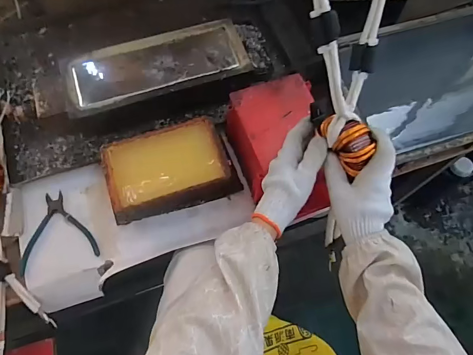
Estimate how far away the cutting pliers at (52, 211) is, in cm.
60.1
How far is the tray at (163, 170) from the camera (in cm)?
61.9
